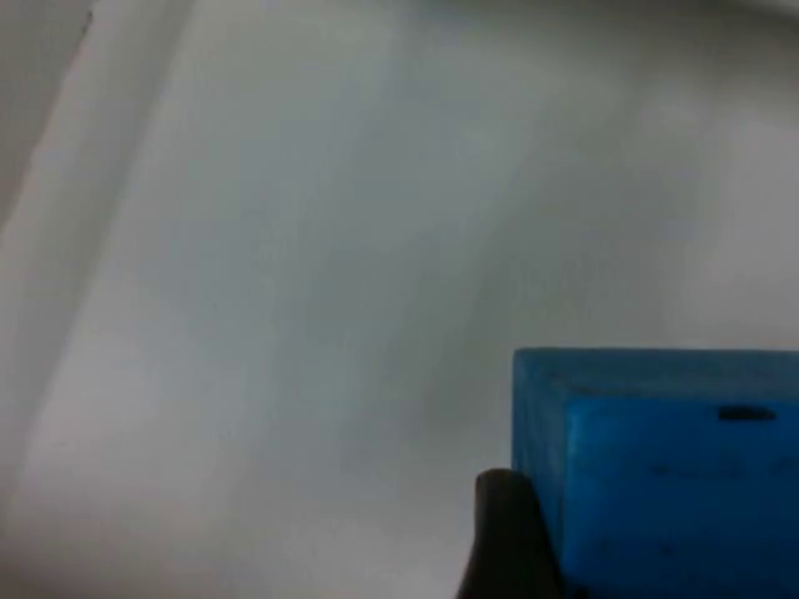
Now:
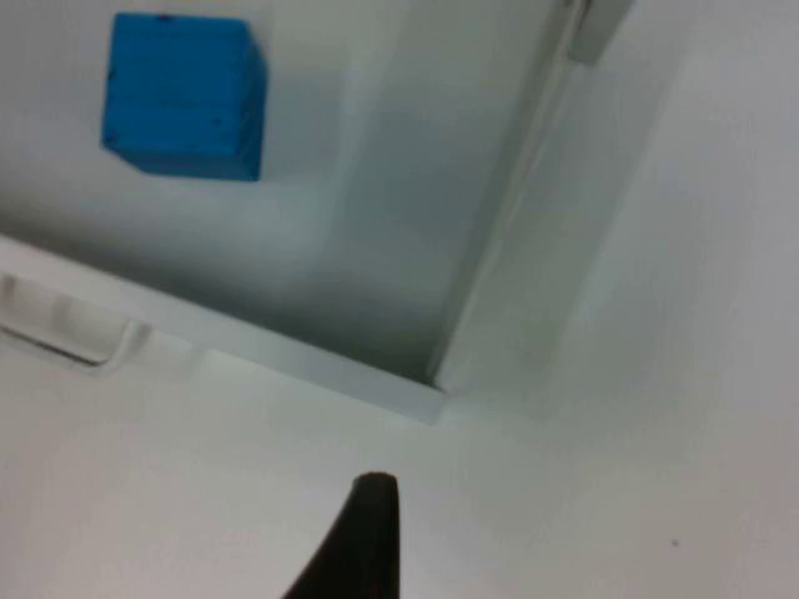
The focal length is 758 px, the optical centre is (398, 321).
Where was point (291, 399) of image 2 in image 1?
out of view
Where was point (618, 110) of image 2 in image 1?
out of view
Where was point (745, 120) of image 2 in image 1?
out of view
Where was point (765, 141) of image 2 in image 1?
out of view
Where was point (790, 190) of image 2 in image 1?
out of view
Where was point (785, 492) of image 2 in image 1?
out of view
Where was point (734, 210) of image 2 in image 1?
out of view
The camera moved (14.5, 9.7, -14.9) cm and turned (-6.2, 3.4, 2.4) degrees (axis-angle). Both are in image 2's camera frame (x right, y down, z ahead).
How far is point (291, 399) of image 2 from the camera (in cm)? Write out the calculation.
Same point in image 1: out of view, so can't triangulate
Depth ≈ 32.4 cm
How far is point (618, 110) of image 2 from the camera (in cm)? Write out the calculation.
Same point in image 1: out of view, so can't triangulate
Depth ≈ 33.8 cm
